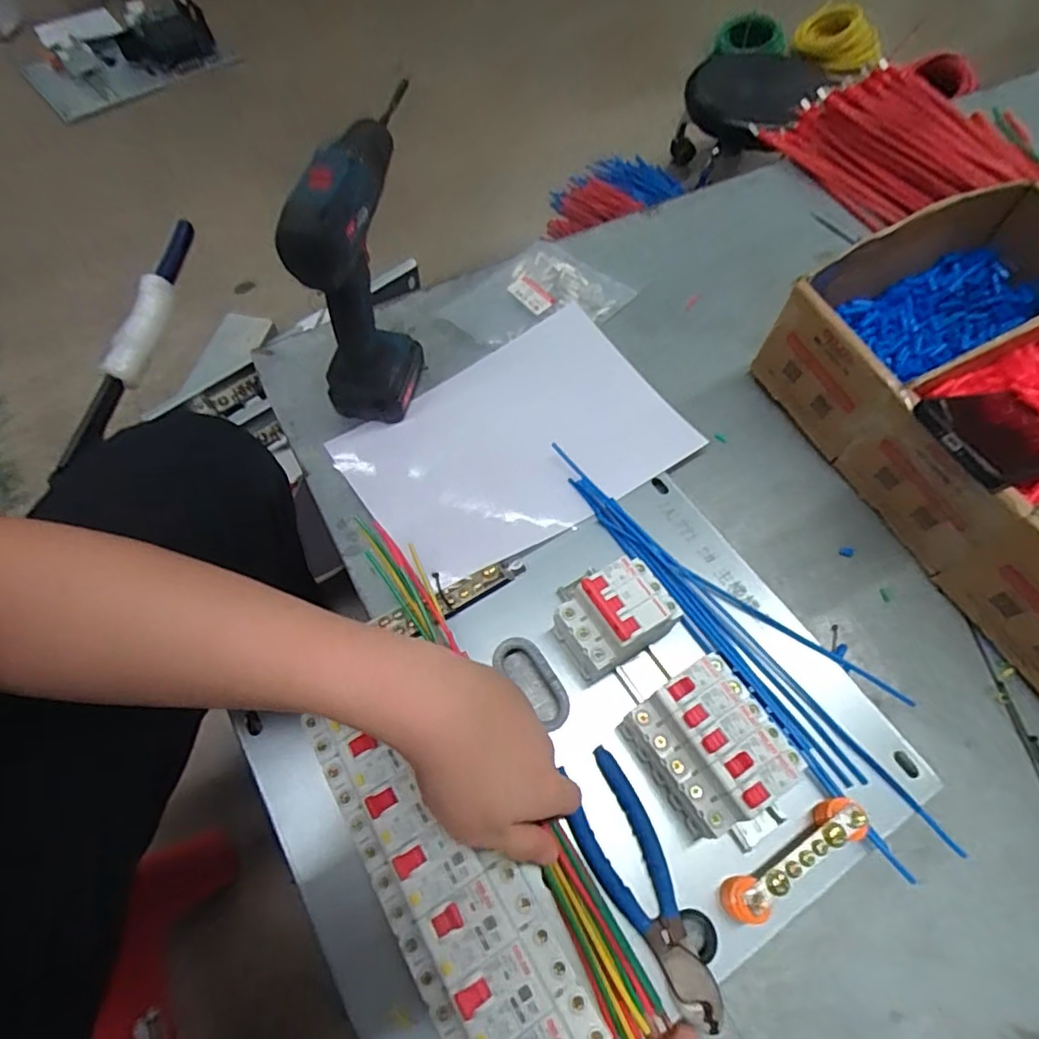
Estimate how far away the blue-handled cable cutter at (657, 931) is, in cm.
38.5
